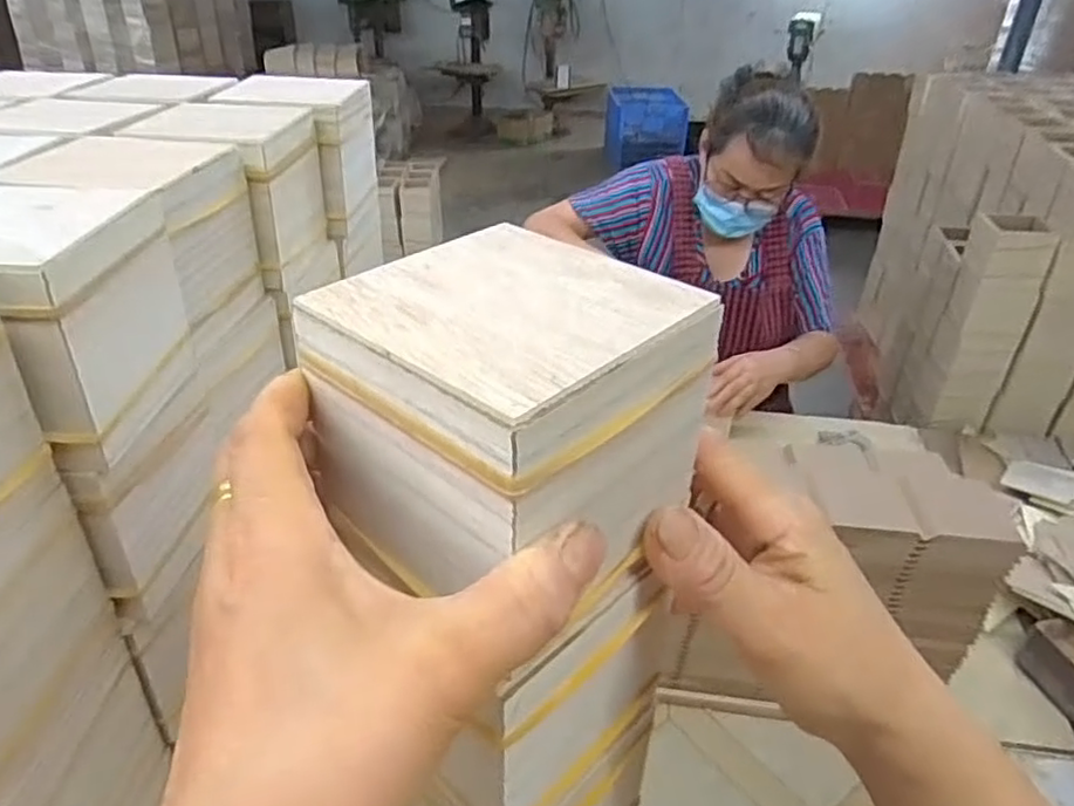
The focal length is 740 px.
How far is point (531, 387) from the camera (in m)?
0.190
